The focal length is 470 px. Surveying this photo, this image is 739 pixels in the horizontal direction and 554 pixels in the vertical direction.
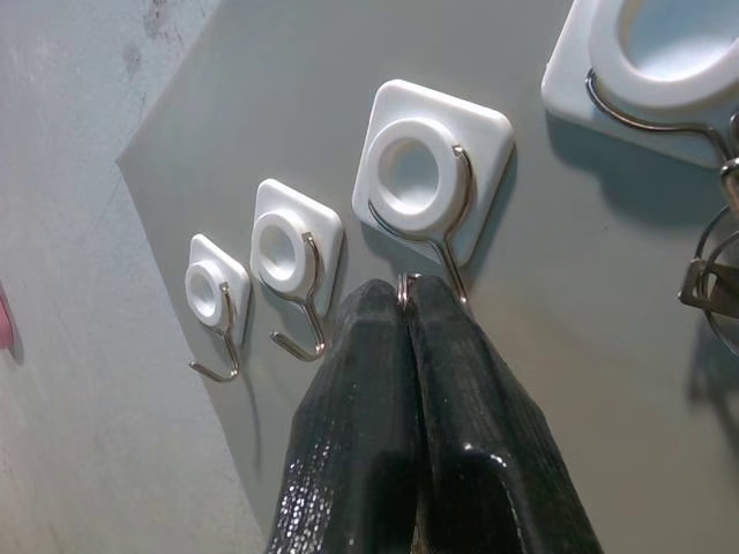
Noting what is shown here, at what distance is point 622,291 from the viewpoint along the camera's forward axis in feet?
0.322

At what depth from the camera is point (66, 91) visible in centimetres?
27.5

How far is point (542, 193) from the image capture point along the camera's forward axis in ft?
0.344

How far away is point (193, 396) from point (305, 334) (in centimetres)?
12.1

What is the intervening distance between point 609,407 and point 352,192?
8.9cm

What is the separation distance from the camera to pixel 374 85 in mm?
129

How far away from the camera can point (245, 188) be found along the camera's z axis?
179 millimetres

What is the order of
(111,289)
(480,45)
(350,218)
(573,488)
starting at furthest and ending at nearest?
(111,289) → (350,218) → (480,45) → (573,488)

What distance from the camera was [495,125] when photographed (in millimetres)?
106

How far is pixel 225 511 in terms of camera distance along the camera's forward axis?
26.4cm

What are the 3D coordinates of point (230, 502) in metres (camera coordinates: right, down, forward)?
(-0.077, 0.129, 0.257)

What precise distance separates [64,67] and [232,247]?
0.180m

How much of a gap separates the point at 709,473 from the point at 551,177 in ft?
0.229

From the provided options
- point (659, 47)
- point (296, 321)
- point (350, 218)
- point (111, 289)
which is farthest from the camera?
point (111, 289)

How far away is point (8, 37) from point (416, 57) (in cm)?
33.9

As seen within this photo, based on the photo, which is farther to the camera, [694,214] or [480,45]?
[480,45]

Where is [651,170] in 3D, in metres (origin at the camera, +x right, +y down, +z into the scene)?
(0.055, -0.019, 0.090)

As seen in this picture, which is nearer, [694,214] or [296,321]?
[694,214]

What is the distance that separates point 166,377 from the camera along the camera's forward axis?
0.910 feet

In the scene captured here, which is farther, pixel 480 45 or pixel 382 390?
pixel 480 45

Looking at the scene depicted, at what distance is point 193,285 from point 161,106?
3.24 inches

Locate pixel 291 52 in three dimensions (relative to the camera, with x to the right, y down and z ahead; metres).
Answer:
(-0.025, -0.069, 0.147)

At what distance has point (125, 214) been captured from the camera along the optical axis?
265mm
